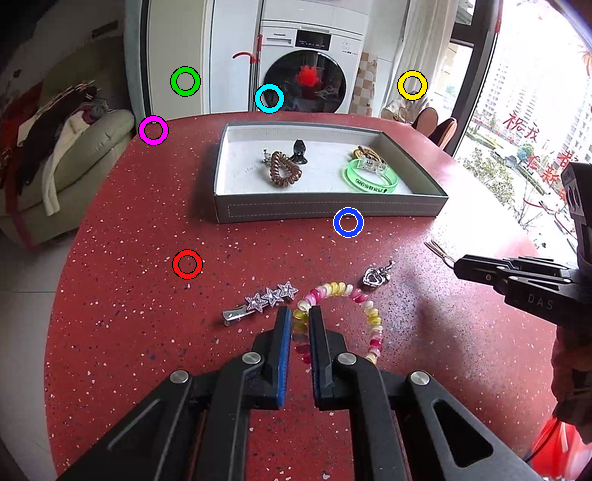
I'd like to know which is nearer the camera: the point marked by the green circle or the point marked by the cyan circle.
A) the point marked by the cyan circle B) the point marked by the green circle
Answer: B
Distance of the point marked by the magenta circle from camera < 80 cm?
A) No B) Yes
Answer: B
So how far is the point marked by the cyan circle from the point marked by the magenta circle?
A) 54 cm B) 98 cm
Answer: B
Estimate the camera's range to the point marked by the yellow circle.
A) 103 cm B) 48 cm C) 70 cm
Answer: A
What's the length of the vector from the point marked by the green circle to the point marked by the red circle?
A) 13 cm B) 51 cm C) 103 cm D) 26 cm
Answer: C
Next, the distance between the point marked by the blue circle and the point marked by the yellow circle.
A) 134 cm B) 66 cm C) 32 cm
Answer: A
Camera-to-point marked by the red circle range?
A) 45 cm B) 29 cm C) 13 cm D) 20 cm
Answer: D
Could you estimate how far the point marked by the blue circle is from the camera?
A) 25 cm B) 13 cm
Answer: A
